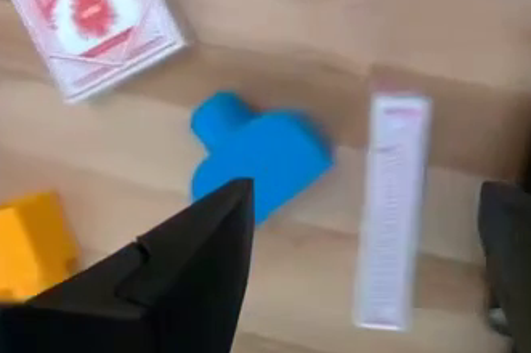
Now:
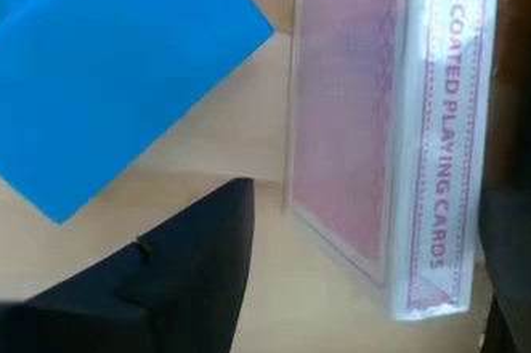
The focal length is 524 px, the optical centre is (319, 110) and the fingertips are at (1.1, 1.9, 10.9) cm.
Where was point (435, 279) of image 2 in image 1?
[380, 311]
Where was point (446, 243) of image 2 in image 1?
[383, 293]
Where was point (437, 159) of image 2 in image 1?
[379, 253]
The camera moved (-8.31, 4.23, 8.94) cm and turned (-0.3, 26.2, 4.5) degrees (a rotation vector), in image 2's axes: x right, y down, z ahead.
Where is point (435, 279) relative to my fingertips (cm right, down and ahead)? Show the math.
Same point in image 1: (380, 311)
Lens distortion: small
Corrected for the turn = (380, 311) rotated by (0.3, -26.2, -4.5) degrees = (150, 321)
Parallax in x = 150 - 435 = -285 px
Pixels from centre = 150 - 319 = -169 px
Depth = (focal length · move right - pixels from centre · move ahead) / parallax = (524 · (-8.31) - (-169) · 8.94) / (-285) = (-4354.44 - (-1510.86)) / (-285) = -2843.58 / (-285) = 10.0 cm
Right of the camera = (x - centre x) · depth / focal length = (435 - 319) · 10.0 / 524 = 2.2 cm
Down from the camera = (y - centre y) · depth / focal length = (279 - 110) · 10.0 / 524 = 3.2 cm
Offset = (right, down, depth) - fingertips = (2.2, 3.2, 10.0) - (1.1, 1.9, 10.9) = (1.1, 1.3, -0.9) cm
Between the fingers? yes
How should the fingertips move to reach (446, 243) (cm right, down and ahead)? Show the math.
Same point in image 1: (383, 293)
Lens distortion: small
Corrected for the turn = (383, 293) rotated by (0.3, -26.2, -4.5) degrees = (152, 302)
Parallax in x = 152 - 446 = -294 px
Pixels from centre = 152 - 319 = -167 px
Depth = (focal length · move right - pixels from centre · move ahead) / parallax = (524 · (-8.31) - (-167) · 8.94) / (-294) = (-4354.44 - (-1492.98)) / (-294) = -2861.46 / (-294) = 9.7 cm
Right of the camera = (x - centre x) · depth / focal length = (446 - 319) · 9.7 / 524 = 2.4 cm
Down from the camera = (y - centre y) · depth / focal length = (243 - 110) · 9.7 / 524 = 2.5 cm
Offset = (right, down, depth) - fingertips = (2.4, 2.5, 9.7) - (1.1, 1.9, 10.9) = (1.3, 0.6, -1.2) cm
Between the fingers? yes
